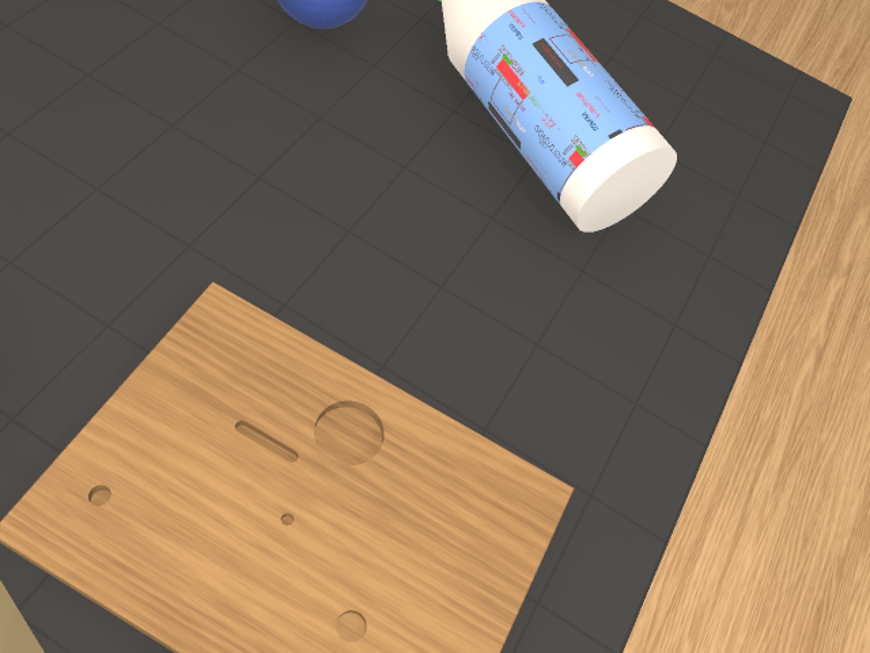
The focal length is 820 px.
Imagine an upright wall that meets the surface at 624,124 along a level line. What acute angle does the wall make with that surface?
87°.
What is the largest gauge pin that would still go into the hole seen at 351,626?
0.01 m.
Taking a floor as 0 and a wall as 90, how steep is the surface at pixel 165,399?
0°.
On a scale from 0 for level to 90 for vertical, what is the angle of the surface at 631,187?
90°.
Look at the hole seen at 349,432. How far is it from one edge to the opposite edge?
0.03 m.
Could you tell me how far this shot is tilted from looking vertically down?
33°.
